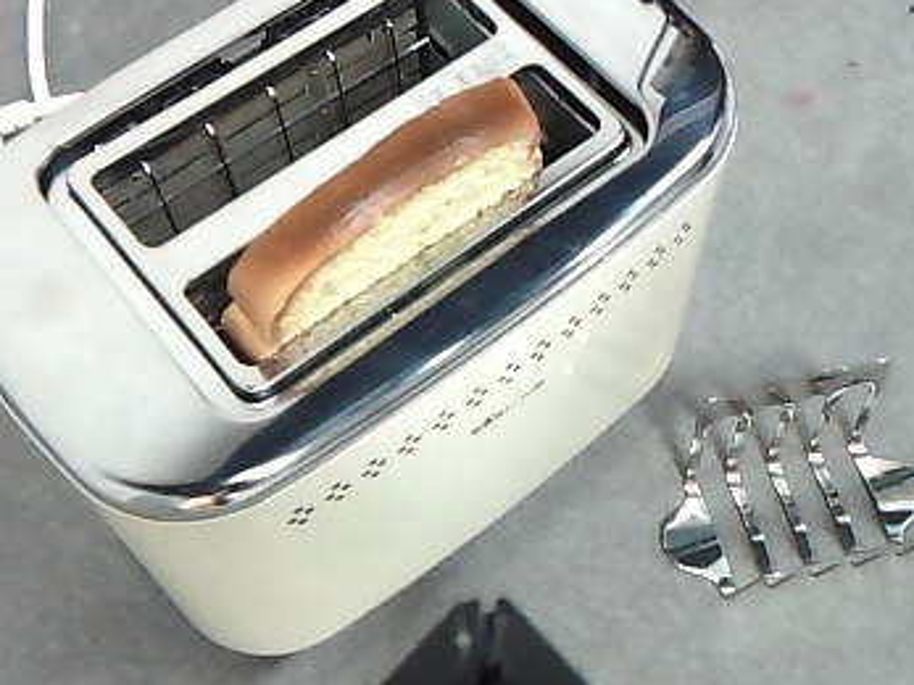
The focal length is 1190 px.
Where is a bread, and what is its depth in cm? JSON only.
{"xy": [467, 159], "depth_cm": 34.1}
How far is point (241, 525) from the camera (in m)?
0.346
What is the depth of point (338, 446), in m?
0.343
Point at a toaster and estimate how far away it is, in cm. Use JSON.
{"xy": [285, 488], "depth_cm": 34.1}
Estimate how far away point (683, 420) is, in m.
0.537
